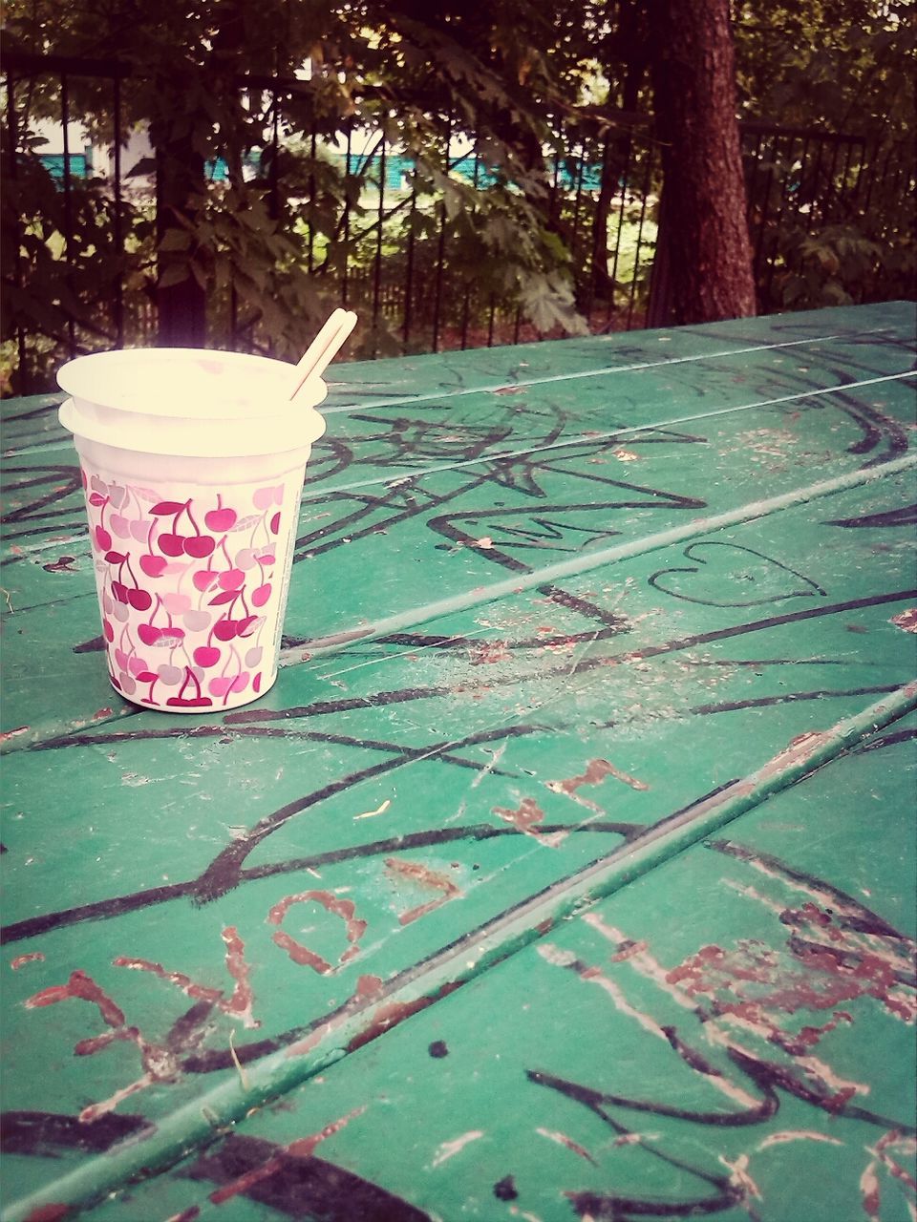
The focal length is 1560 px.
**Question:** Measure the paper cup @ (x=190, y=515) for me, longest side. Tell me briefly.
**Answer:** Around 10.0 centimeters long.

